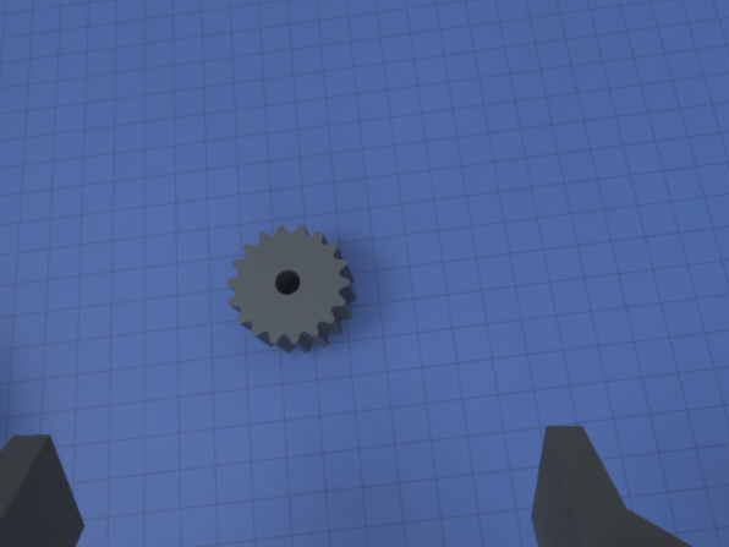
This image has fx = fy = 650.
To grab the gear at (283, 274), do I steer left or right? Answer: Left.
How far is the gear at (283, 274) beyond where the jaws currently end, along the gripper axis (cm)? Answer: About 6.1 cm.
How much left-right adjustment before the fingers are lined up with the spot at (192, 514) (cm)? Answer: Left by 3.3 cm.
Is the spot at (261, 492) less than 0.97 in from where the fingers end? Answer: No.
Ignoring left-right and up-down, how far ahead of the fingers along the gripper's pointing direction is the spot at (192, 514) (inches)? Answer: About 1.2 in.
